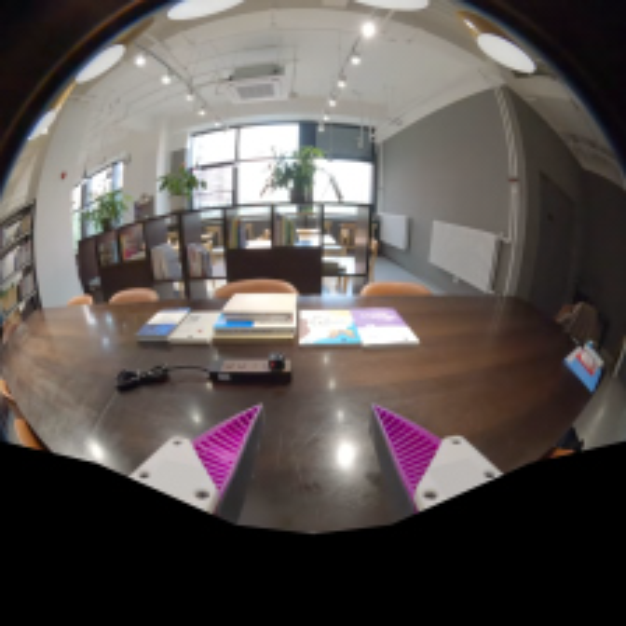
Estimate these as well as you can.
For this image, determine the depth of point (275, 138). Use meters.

Around 5.205m.

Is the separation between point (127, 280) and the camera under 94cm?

no

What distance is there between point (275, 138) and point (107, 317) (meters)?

roughly 6.307m

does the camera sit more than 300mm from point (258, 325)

yes

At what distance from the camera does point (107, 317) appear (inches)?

36.1in.

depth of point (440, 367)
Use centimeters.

About 64.0cm from the camera.

